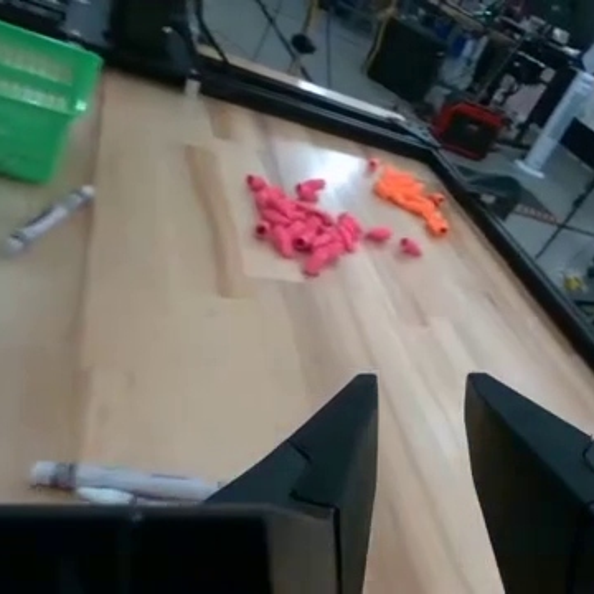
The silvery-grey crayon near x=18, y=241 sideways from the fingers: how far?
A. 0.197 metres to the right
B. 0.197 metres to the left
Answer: B
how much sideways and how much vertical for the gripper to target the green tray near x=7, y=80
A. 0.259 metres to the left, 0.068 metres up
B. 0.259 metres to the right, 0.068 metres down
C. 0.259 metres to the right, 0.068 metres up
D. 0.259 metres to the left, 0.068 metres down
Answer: A
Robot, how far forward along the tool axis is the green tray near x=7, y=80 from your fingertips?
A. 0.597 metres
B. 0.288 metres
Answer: B
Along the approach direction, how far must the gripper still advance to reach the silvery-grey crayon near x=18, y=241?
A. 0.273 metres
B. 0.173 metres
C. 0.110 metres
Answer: B
